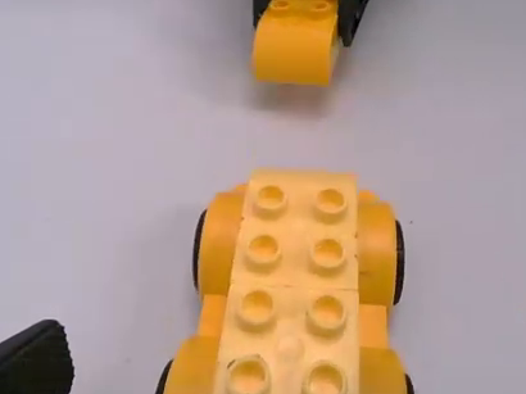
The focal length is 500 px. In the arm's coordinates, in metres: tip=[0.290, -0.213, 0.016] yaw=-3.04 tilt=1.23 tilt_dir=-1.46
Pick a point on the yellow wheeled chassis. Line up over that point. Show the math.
Yellow wheeled chassis: pixel (291, 327)
Going straight down, the gripper lands at: (313, 377)
Error right in the picture ≈ -0.005 m
Error up in the picture ≈ 0.012 m
Picture right, in the arm's axes = (cos(yaw), sin(yaw)) = (cos(-3.04), sin(-3.04)) = (-0.995, -0.101)
Picture up, in the arm's axes = (-sin(yaw), cos(yaw)) = (0.101, -0.995)
Move = error right · picture right + error up · picture up = -0.005 · (-0.995, -0.101) + 0.012 · (0.101, -0.995) = (0.006, -0.011) m
New position = tip + move = (0.290, -0.213) + (0.006, -0.011) = (0.296, -0.224) m
Length of the move = √(0.006² + (-0.011)²) = 0.013 m
Lined up before moving (within 0.02 m)? 0.013 < 0.02, so yes
